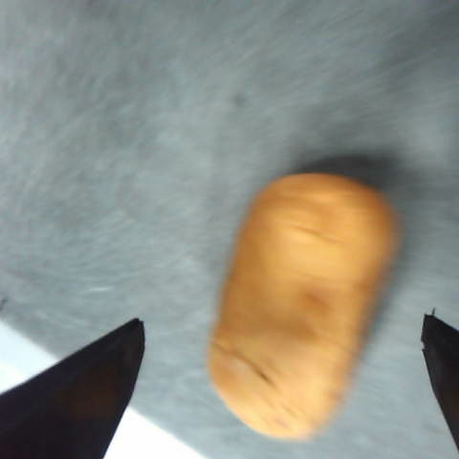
What's the actual width across the potato located at (315, 251)? Report lengths in m. Leave out the unit.
0.044
How long is the potato located at (315, 251), as best you can tell? Report lengths in m. Leave out the unit.
0.084
Looking at this photo, what's the depth of the potato located at (315, 251)? Report lengths in m. Leave out the unit.
0.118
